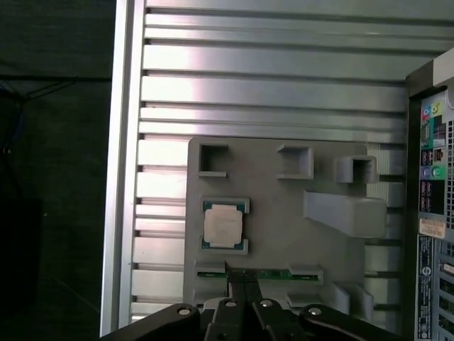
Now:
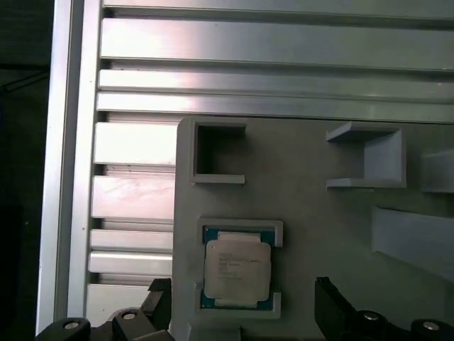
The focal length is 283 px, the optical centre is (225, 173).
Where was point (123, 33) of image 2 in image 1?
[155, 85]
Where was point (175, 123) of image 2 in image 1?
[187, 141]
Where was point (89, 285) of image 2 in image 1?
[135, 238]
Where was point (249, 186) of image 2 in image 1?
[230, 178]
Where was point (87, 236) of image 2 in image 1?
[134, 208]
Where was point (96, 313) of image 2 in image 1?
[139, 254]
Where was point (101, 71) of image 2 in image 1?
[141, 108]
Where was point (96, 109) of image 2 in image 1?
[139, 131]
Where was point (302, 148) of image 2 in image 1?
[262, 156]
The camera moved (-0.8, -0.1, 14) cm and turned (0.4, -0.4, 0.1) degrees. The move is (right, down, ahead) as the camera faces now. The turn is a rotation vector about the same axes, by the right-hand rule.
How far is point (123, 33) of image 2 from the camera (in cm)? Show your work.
In image 1: (155, 85)
Lens distortion: small
Corrected for the turn = (155, 85) rotated by (-0.4, 0.4, -0.1) degrees = (157, 87)
Parallax in y = 87 - 33 = 54 px
Pixels from centre = 87 - 173 = -86 px
Depth = (focal length * move down - pixels from centre * move ahead) / parallax = (283 * (-0.1) - (-86) * 14) / 54 = (-28.3 - (-1204)) / 54 = 1175.7 / 54 = 21.8 cm
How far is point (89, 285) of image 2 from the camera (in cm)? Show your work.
In image 1: (135, 238)
Lens distortion: small
Corrected for the turn = (135, 238) rotated by (-0.4, 0.4, -0.1) degrees = (137, 240)
Parallax in x = 137 - 89 = 48 px
Pixels from centre = 137 - 225 = -88 px
Depth = (focal length * move right - pixels from centre * move ahead) / parallax = (283 * (-0.8) - (-88) * 14) / 48 = (-226.4 - (-1232)) / 48 = 1005.6 / 48 = 20.9 cm
